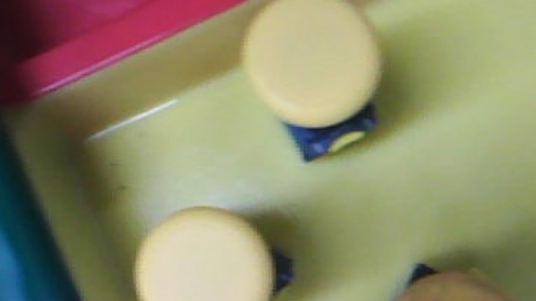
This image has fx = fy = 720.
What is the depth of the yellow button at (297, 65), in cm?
19.9
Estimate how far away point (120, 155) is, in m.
0.286
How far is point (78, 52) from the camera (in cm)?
25.9
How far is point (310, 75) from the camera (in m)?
0.203
